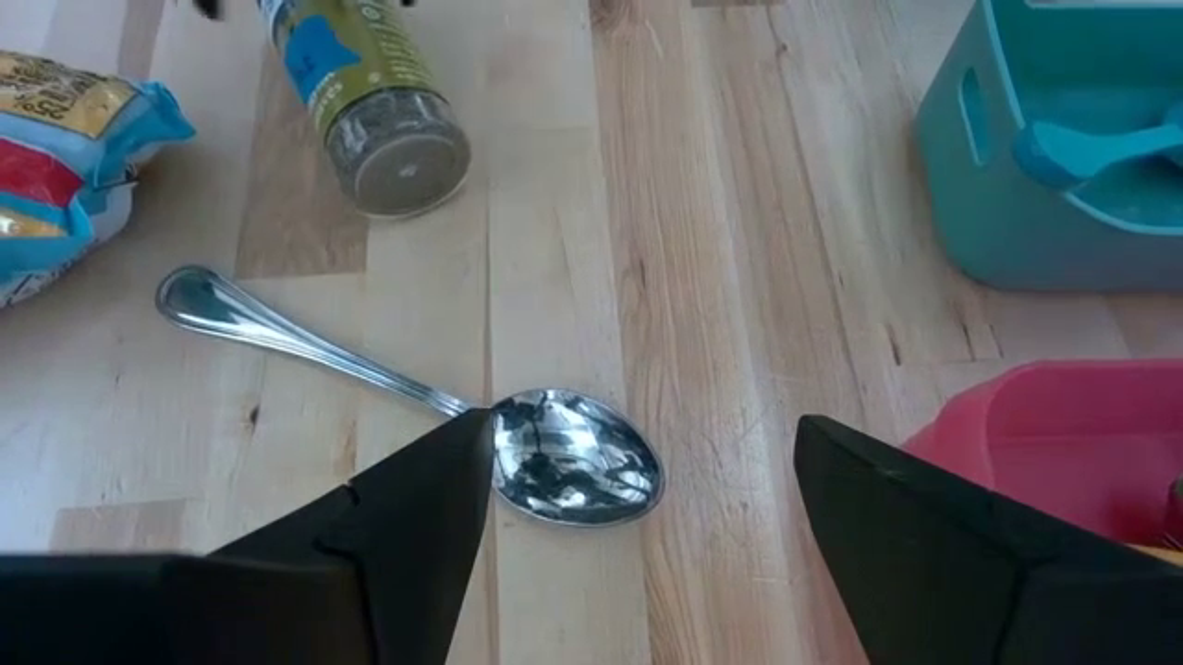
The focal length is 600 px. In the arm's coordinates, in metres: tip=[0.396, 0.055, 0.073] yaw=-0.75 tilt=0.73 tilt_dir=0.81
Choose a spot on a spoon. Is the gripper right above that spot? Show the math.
Spoon: pixel (577, 470)
Spot straight below the gripper: (627, 483)
Gap right in the image ≈ -0.013 m
Gap up in the image ≈ 0.004 m
Image right, in the arm's axes = (cos(yaw), sin(yaw)) = (cos(-0.75), sin(-0.75)) = (0.732, -0.682)
Image up, in the arm's axes = (-sin(yaw), cos(yaw)) = (0.682, 0.732)
Move = gap right × image right + gap up × image up = -0.013 × (0.732, -0.682) + 0.004 × (0.682, 0.732) = (-0.007, 0.012) m
New position = tip + move = (0.396, 0.055) + (-0.007, 0.012) = (0.389, 0.067) m
Length of the move = √((-0.007)² + 0.012²) = 0.014 m
Lined up (within 0.02 m)? 0.014 < 0.02, so yes
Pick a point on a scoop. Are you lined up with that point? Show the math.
Scoop: pixel (1065, 156)
Spot straight below the gripper: (627, 483)
Gap right in the image ≈ 0.109 m
Gap up in the image ≈ 0.075 m
Image right, in the arm's axes = (cos(yaw), sin(yaw)) = (cos(-0.75), sin(-0.75)) = (0.732, -0.682)
Image up, in the arm's axes = (-sin(yaw), cos(yaw)) = (0.682, 0.732)
Move = gap right × image right + gap up × image up = 0.109 × (0.732, -0.682) + 0.075 × (0.682, 0.732) = (0.131, -0.019) m
New position = tip + move = (0.396, 0.055) + (0.131, -0.019) = (0.527, 0.036) m
Length of the move = √(0.131² + (-0.019)²) = 0.132 m
Lined up (within 0.02 m)? 0.132 ≥ 0.02, so no
